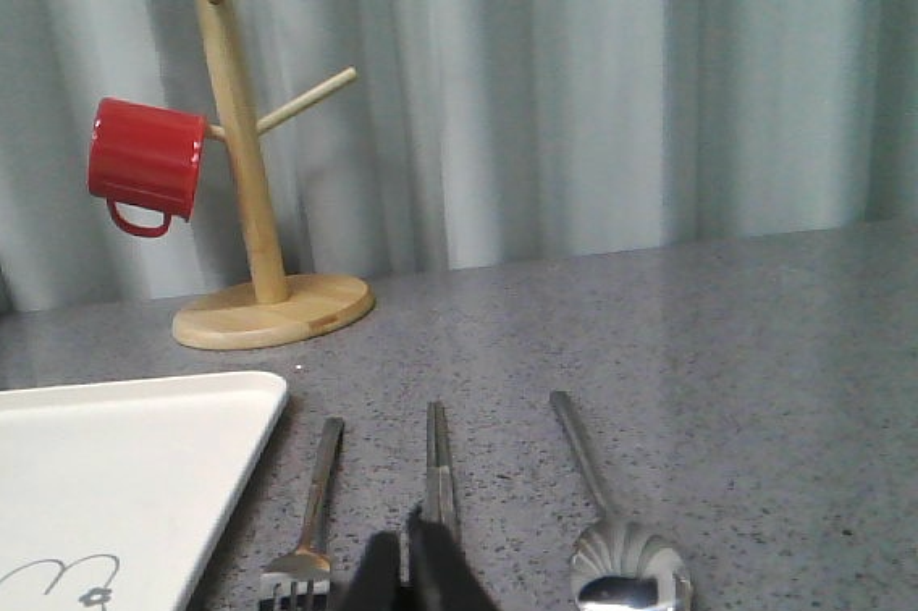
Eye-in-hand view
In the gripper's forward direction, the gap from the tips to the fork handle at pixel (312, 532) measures 170 millimetres.
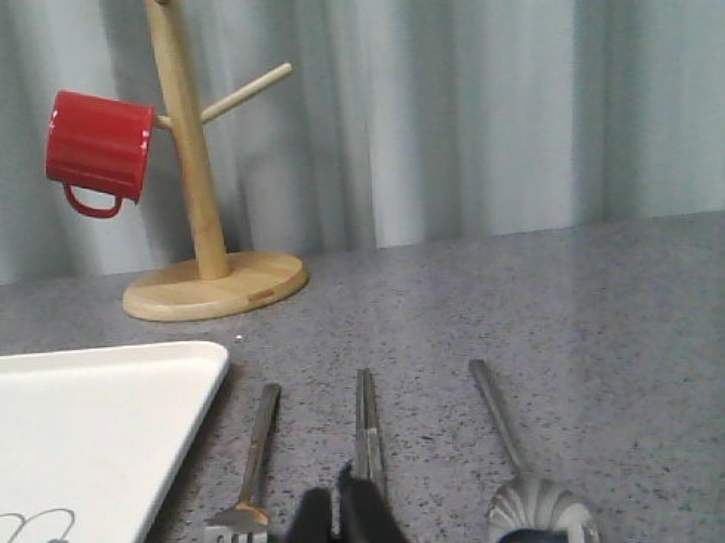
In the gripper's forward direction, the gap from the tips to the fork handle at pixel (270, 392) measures 267 millimetres.
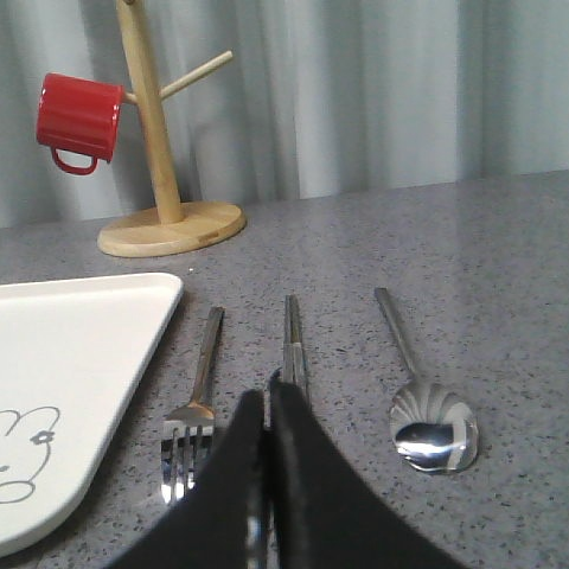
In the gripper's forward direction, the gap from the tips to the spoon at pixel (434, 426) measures 116 millimetres.
